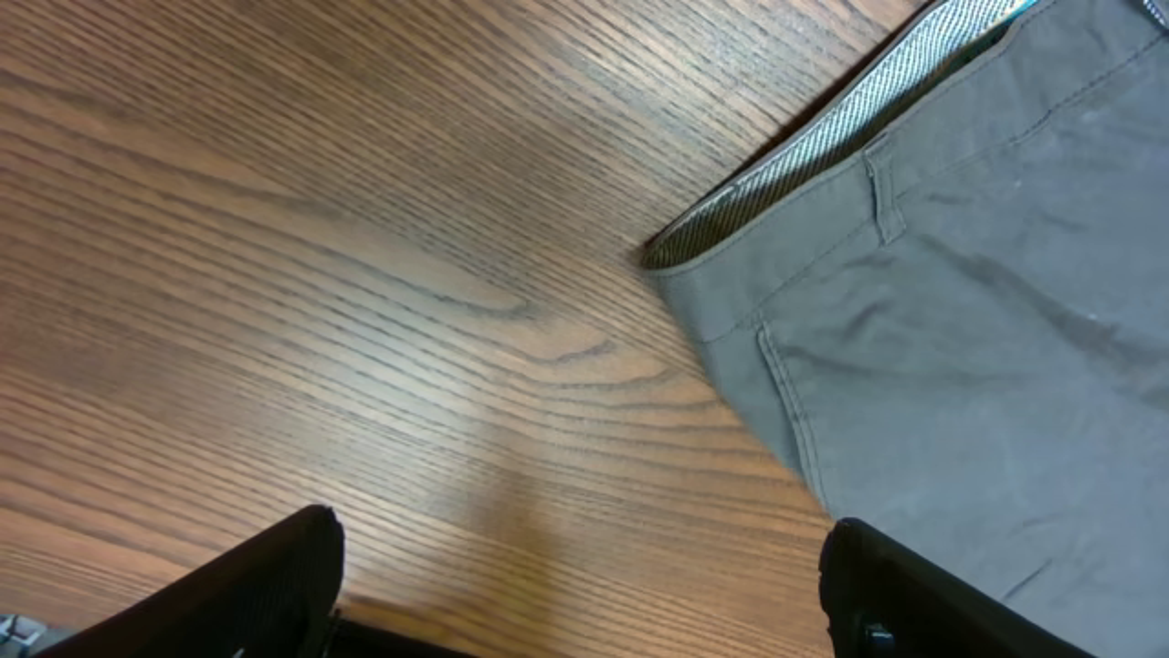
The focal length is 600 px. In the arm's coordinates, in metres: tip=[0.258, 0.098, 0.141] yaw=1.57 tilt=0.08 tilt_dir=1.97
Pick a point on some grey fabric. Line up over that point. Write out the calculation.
Grey fabric: at (923, 317)
Where the gripper would land: (555, 257)
Error right in the picture ≈ 0.159 m
Error up in the picture ≈ -0.028 m
Picture right, in the arm's axes = (cos(yaw), sin(yaw)) = (cos(1.57), sin(1.57)) = (0.001, 1.000)
Picture up, in the arm's axes = (-sin(yaw), cos(yaw)) = (-1.000, 0.001)
Move = error right × picture right + error up × picture up = 0.159 × (0.001, 1.000) + (-0.028) × (-1.000, 0.001) = (0.028, 0.159) m
New position = tip + move = (0.258, 0.098) + (0.028, 0.159) = (0.286, 0.257) m
Distance to move = √(0.028² + 0.159²) = 0.161 m
Already lined up (within 0.02 m)? 0.161 ≥ 0.02, so no
